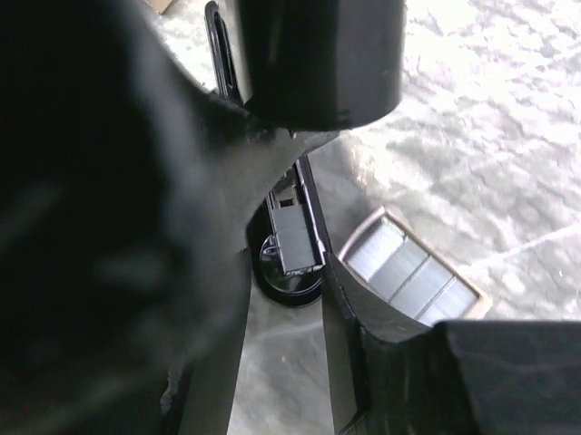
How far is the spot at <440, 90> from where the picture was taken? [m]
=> About 0.166 m
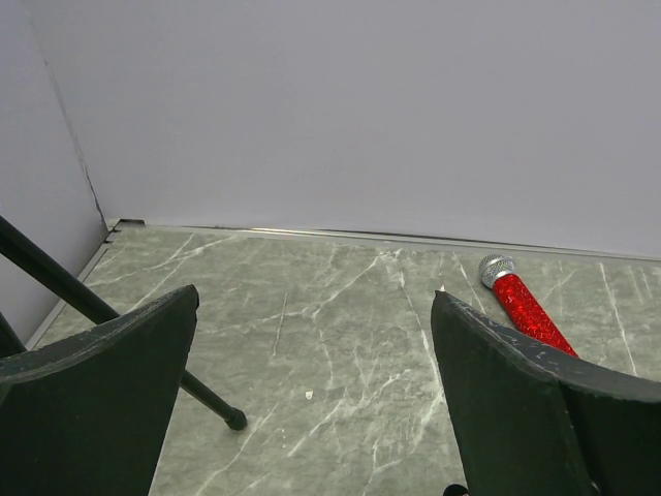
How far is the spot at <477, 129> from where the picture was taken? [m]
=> About 0.567 m
